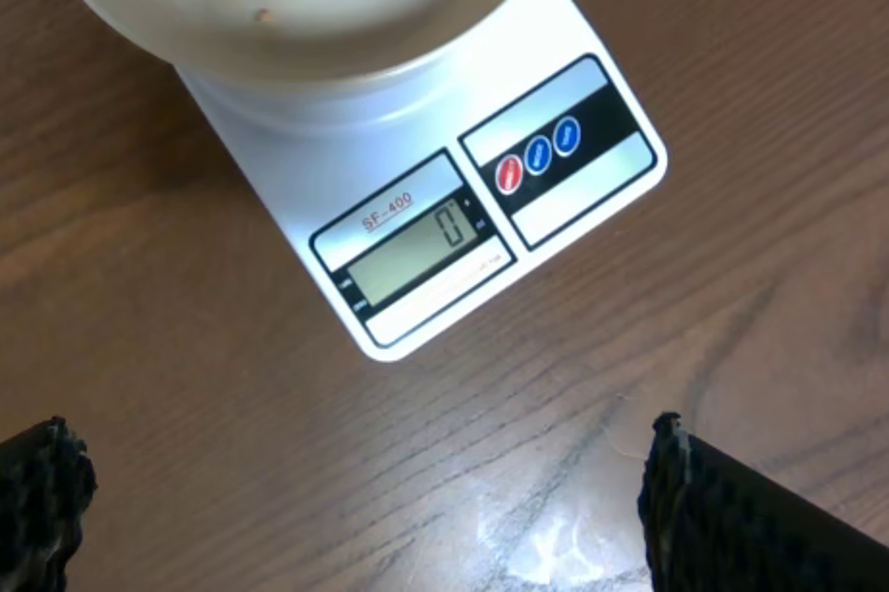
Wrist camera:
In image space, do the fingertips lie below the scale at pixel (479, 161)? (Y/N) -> Y.
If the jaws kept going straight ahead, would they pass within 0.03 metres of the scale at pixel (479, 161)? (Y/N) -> N.
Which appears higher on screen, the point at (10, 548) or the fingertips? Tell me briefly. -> The fingertips are higher in the picture.
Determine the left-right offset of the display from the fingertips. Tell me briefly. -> That's 0.029 metres right.
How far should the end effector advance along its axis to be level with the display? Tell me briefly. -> Approx. 0.159 metres.
